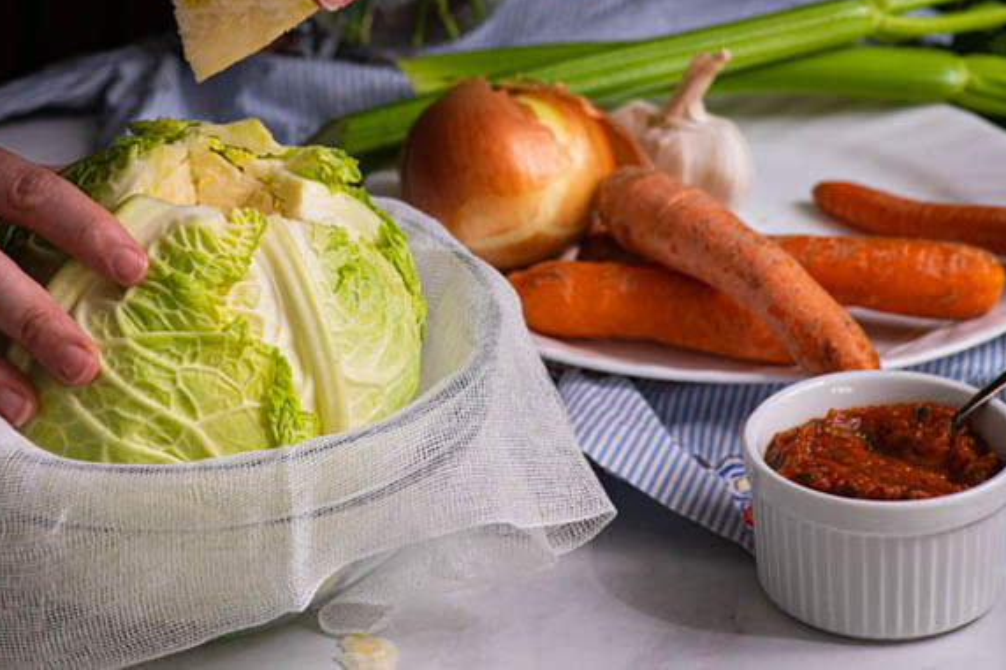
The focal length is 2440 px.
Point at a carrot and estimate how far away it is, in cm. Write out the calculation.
Pixel: (878, 273)
Edges: (583, 241), (1001, 284)
Apparent span = sqrt((1001 - 583)^2 + (284 - 241)^2) = 420 px
Actual span: about 17.3 cm
Depth = focal length * actual span / apparent span = 2440 * 17.3 / 420 = 100.5 cm
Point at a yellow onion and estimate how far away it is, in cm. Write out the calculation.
Pixel: (510, 167)
Edges: (400, 173), (644, 160)
Apparent span = sqrt((644 - 400)^2 + (173 - 160)^2) = 244 px
Actual span: about 10.7 cm
Depth = focal length * actual span / apparent span = 2440 * 10.7 / 244 = 107.0 cm
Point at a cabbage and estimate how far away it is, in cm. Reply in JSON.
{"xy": [227, 299], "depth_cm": 79.5}
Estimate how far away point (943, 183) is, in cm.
116.5
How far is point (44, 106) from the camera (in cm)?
134.1
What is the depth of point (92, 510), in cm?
75.2
